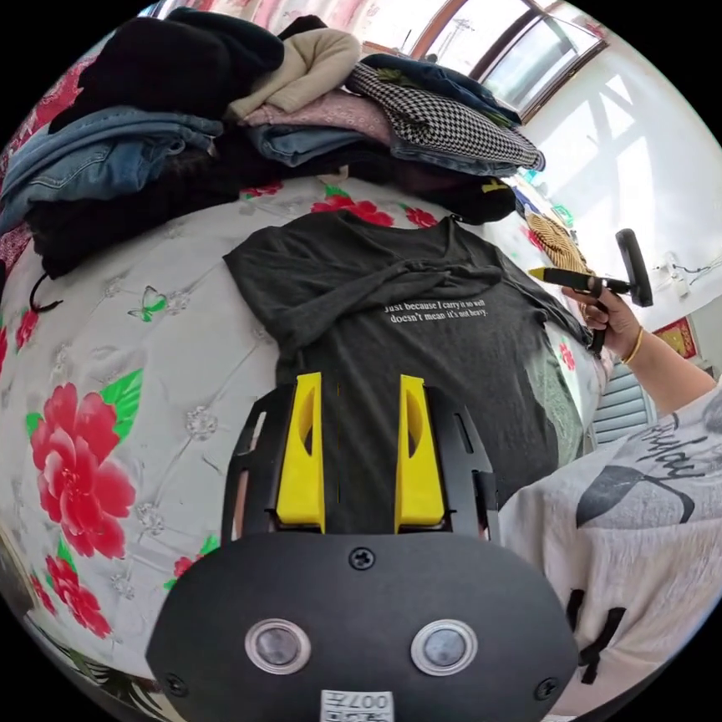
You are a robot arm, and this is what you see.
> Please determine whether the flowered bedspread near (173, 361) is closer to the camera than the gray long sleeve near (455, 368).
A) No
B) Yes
B
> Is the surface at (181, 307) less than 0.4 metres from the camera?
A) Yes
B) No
A
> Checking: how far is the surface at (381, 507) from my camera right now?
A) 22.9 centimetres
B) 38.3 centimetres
A
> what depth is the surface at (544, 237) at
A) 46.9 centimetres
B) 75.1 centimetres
B
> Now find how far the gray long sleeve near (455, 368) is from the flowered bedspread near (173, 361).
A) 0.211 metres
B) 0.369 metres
B
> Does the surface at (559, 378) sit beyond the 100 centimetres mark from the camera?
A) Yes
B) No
B
